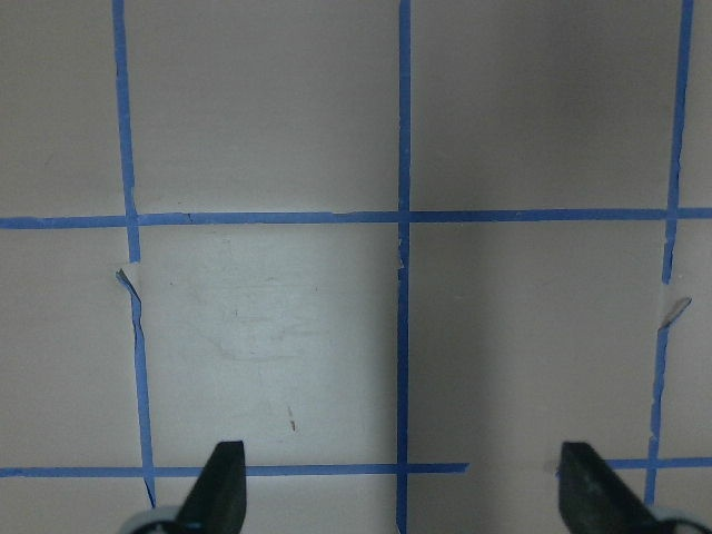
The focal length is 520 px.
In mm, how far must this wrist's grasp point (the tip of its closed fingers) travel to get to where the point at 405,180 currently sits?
327

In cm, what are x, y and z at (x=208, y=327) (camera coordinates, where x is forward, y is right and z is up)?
(47.3, -13.8, -5.4)

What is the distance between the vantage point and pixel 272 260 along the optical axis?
0.465m

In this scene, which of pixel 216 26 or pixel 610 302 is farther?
pixel 610 302

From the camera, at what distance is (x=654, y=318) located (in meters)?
0.476

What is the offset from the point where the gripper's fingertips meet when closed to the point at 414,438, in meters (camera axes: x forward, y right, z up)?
(0.330, 0.040, -0.104)

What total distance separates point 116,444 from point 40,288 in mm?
161

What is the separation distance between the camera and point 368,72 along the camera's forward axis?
0.443m

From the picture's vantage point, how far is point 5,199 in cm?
45.4

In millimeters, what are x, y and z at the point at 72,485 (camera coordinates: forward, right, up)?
(492, -274, -207)

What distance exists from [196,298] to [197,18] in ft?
0.792

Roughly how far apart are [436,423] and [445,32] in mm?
351

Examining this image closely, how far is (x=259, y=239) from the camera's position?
462mm

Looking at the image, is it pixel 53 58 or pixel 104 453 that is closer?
pixel 53 58

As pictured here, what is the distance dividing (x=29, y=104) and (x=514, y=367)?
49.1cm

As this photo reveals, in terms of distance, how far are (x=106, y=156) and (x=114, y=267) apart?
0.098m

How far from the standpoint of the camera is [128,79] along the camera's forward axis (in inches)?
17.40

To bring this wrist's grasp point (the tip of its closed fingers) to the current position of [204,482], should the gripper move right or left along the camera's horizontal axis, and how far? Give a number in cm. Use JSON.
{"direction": "left", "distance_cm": 4.9}

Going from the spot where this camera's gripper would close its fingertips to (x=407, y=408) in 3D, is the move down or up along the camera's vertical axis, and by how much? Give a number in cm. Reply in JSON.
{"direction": "down", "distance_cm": 7.4}

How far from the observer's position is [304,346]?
1.563ft

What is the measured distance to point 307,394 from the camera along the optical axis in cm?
48.3

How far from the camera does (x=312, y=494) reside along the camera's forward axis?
497 mm

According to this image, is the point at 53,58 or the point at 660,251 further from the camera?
the point at 660,251

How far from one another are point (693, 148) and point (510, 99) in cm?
17.0

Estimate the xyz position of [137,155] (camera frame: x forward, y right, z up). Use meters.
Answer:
(0.451, -0.194, 0.100)
